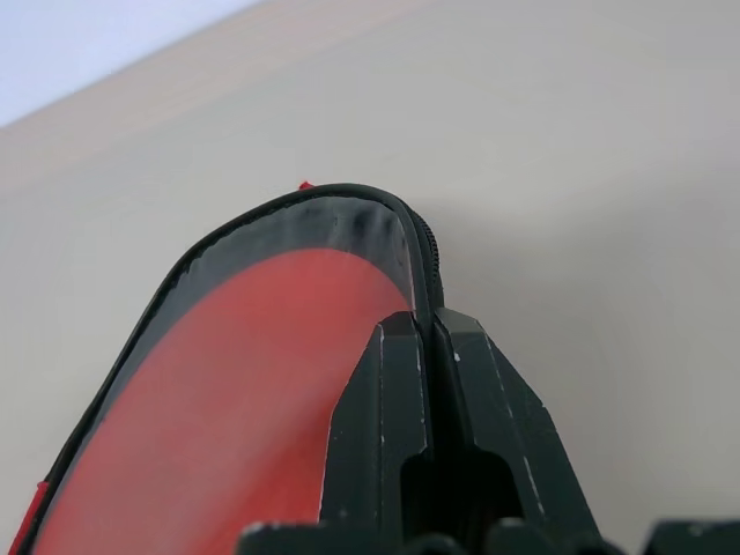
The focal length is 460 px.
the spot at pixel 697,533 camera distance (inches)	2.0
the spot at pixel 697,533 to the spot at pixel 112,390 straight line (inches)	7.8
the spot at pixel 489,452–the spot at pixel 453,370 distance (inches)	0.6
